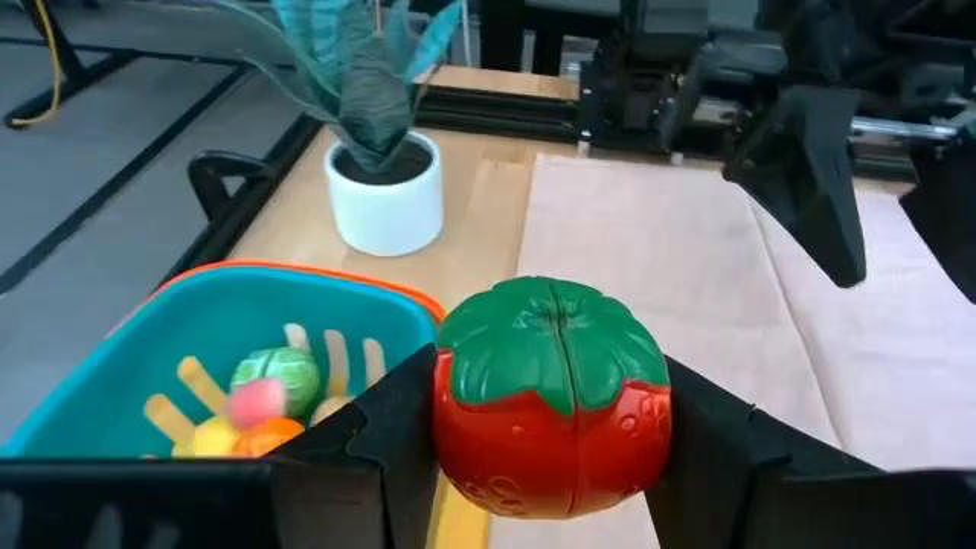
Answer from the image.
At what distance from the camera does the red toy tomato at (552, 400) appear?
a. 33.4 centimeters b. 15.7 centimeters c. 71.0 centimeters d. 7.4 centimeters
d
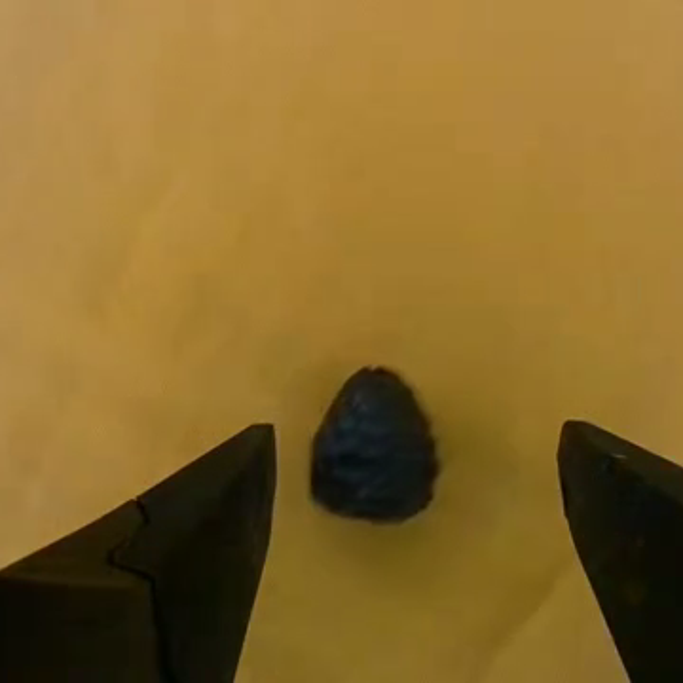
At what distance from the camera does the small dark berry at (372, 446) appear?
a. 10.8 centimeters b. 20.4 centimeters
a
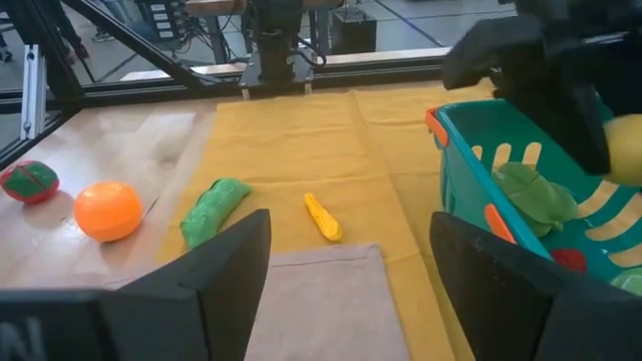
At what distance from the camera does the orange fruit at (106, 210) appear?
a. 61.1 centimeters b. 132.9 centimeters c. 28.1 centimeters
c
